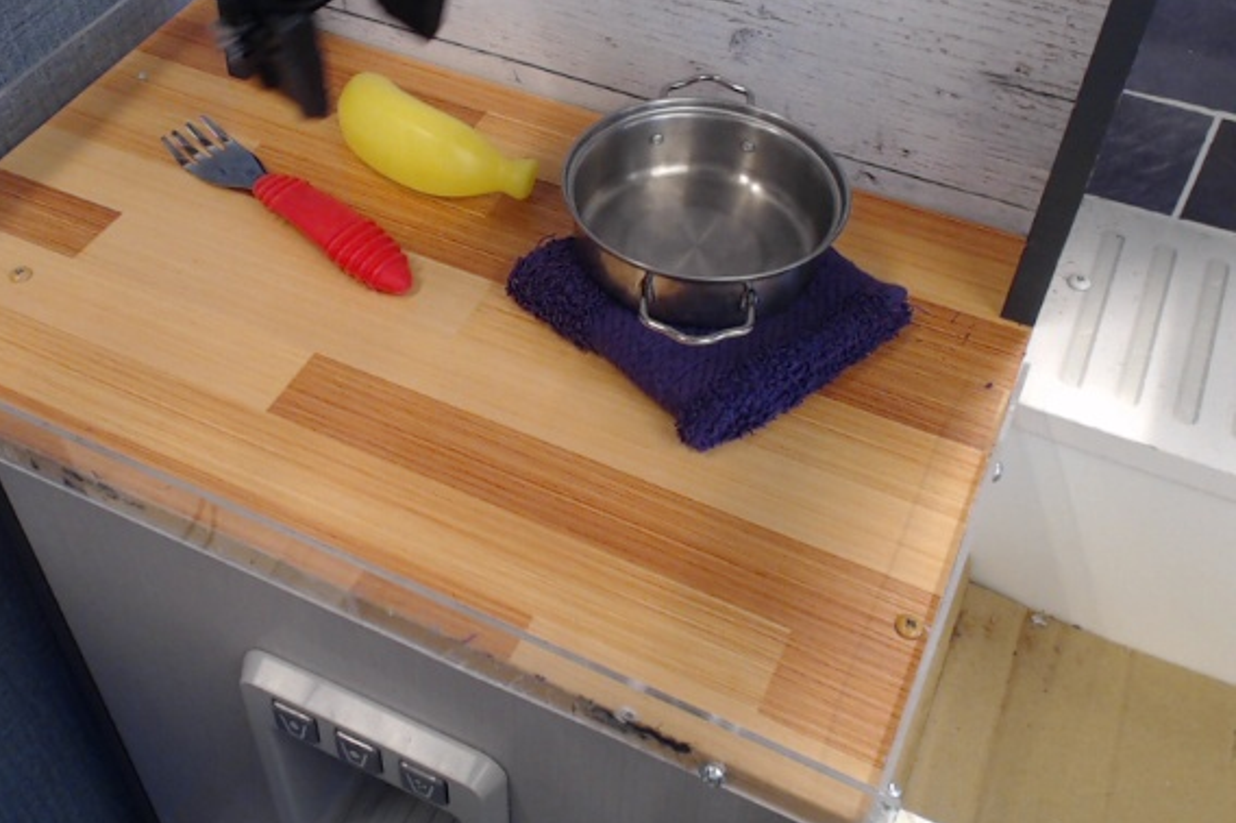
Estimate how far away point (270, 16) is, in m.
0.40
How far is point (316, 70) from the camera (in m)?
0.42
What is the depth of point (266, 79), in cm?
44.2
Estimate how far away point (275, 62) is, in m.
0.41
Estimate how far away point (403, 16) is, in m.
0.47
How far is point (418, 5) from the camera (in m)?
0.46
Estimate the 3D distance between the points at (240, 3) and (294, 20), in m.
0.02
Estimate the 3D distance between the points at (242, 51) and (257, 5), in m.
0.01
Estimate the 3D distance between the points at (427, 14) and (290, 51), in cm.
6.9
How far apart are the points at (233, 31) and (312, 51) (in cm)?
2.6
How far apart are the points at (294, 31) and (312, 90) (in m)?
0.03
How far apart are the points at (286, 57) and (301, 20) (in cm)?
1.3
